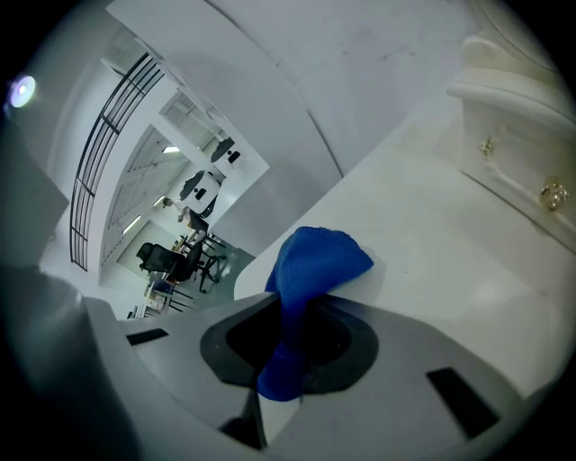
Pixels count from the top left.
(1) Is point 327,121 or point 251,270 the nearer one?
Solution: point 251,270
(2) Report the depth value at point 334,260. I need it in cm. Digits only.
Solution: 9.5
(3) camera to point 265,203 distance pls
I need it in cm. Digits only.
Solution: 54.2
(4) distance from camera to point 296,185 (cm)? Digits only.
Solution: 55.3
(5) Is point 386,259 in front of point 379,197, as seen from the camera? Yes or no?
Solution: yes
